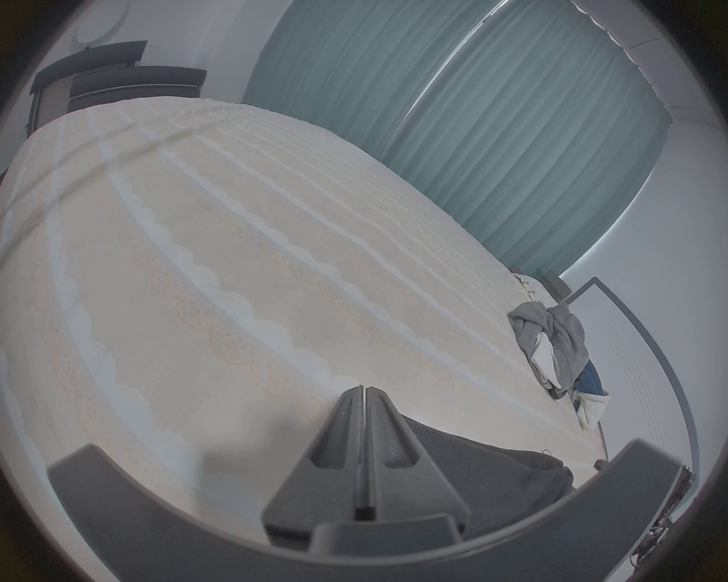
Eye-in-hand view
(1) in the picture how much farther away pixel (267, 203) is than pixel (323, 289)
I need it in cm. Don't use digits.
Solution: Three centimetres.
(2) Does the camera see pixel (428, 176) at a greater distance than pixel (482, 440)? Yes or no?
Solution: Yes.
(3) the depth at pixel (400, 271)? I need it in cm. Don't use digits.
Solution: Twenty-four centimetres.
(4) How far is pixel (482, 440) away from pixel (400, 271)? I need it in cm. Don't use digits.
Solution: Twenty centimetres.
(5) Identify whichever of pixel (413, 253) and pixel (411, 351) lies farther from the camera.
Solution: Pixel (413, 253).
